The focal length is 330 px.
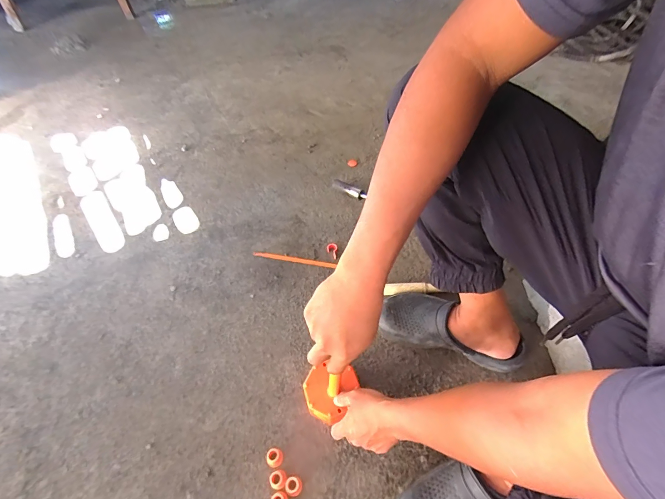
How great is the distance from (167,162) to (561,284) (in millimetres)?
1123

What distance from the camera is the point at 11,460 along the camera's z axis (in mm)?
584

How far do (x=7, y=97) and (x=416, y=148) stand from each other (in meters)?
1.882

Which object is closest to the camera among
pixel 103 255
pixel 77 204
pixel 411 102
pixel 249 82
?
pixel 411 102

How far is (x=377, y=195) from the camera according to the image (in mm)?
348

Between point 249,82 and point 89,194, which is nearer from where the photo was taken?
point 89,194

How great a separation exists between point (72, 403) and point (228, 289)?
0.359m

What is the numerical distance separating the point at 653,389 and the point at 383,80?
5.063 ft

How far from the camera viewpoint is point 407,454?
0.569m

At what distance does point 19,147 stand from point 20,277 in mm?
704

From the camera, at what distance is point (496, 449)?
0.901 feet

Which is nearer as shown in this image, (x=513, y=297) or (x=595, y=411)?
(x=595, y=411)

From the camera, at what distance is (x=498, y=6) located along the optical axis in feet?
0.863

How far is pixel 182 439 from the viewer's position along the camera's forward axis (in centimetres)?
60.2

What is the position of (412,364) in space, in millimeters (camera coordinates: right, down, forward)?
(160, 230, 665)

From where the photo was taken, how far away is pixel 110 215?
0.940 m

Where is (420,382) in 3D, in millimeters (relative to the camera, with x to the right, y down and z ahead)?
(171, 259, 645)

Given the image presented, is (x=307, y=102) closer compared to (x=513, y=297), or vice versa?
(x=513, y=297)

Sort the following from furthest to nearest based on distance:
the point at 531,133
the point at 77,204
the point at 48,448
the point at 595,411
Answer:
the point at 77,204, the point at 48,448, the point at 531,133, the point at 595,411

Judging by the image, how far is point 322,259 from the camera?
82.6cm

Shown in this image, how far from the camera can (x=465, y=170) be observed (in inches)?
16.10

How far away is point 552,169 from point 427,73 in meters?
0.208

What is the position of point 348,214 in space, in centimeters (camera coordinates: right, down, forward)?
(4.6, -9.9, 92.6)
